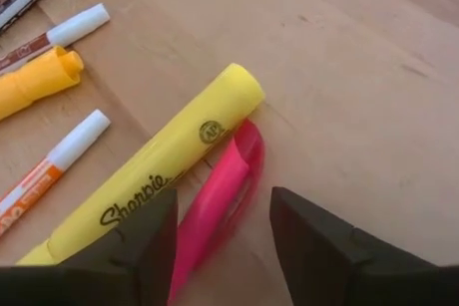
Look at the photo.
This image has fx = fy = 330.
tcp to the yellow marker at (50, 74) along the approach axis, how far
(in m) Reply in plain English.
Depth-wise, along the approach, the yellow marker at (50, 74) lies in front of the fingers by 0.048 metres.
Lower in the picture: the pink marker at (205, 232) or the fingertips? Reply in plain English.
The pink marker at (205, 232) is lower in the picture.
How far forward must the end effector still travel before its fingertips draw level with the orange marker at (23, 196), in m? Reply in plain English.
Projected onto the approach axis, the distance from the fingertips to the orange marker at (23, 196) comes to 0.022 metres.
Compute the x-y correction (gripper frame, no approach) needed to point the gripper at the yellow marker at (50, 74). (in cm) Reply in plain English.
To center the yellow marker at (50, 74) on the tool axis, the gripper moves 7.5 centimetres left and 3.5 centimetres up.
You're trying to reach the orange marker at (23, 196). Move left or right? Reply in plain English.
Relative to the gripper, the orange marker at (23, 196) is on the left.
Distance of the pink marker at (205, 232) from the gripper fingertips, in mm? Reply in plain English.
The Euclidean distance from the gripper fingertips to the pink marker at (205, 232) is 13 millimetres.
